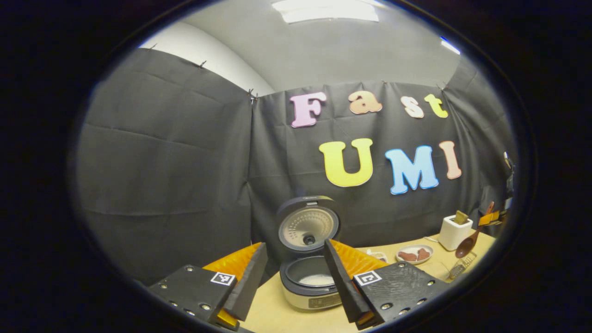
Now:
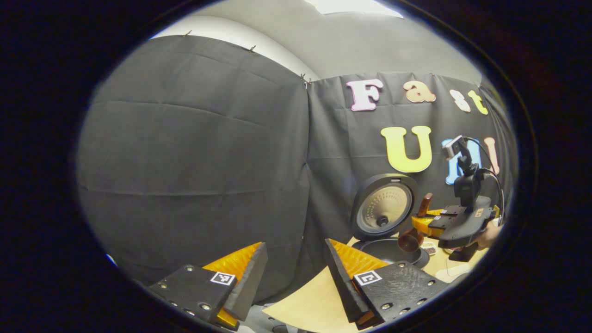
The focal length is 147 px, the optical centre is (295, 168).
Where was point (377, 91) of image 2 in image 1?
[319, 105]
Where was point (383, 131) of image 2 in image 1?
[321, 147]
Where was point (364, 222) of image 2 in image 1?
[290, 241]
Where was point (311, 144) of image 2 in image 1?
[251, 162]
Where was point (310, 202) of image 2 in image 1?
[253, 219]
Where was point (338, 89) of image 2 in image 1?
[281, 105]
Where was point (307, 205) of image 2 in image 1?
[251, 222]
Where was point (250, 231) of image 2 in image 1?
[197, 248]
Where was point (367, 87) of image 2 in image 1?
[310, 101]
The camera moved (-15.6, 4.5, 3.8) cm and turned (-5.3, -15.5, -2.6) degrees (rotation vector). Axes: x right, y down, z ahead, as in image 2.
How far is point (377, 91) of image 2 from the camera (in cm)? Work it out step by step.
Match in image 1: (319, 105)
Lens distortion: too large to triangulate
Estimated depth ≈ 91.3 cm
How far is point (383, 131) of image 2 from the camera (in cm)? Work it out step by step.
Match in image 1: (321, 147)
Lens distortion: too large to triangulate
Estimated depth ≈ 86.3 cm
